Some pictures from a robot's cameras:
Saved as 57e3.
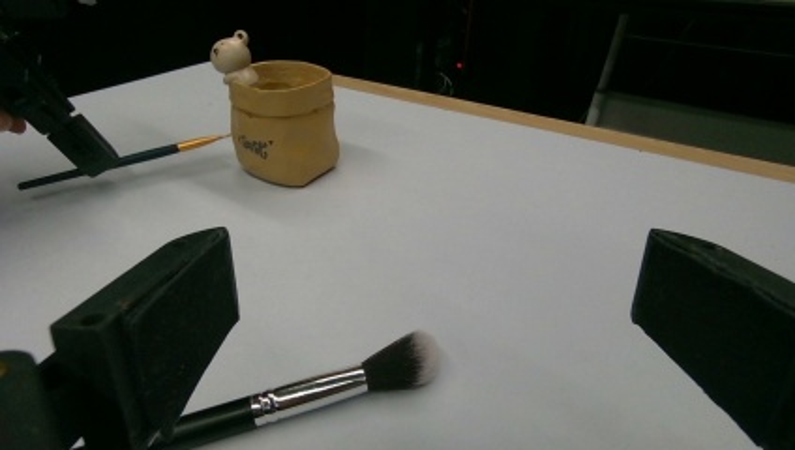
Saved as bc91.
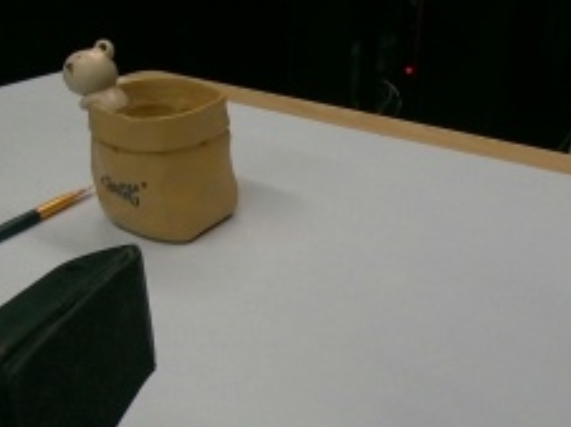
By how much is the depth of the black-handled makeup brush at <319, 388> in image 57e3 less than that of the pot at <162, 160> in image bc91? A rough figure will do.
127 mm
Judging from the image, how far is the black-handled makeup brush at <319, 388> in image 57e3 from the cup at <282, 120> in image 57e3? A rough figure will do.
190 mm
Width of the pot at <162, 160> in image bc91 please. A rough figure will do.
77 mm
